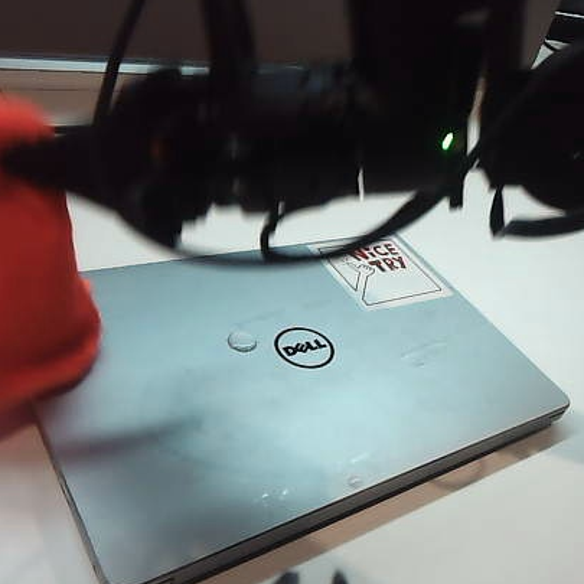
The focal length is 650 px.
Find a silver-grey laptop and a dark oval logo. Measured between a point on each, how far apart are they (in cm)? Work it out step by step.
Silver-grey laptop: pixel (253, 405), depth ≈ 39.0 cm
Dark oval logo: pixel (303, 348), depth ≈ 44.0 cm
Difference in the image plane ≈ 4.1 cm
Depth difference = 44.0 − 39.0 = 5.0 cm
Straight-line distance = √(difference in the image plane² + depth difference²) = √(4.1² + 5.0²) = 6.5 cm
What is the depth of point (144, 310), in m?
0.429
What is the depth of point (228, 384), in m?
0.398
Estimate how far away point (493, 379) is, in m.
0.470
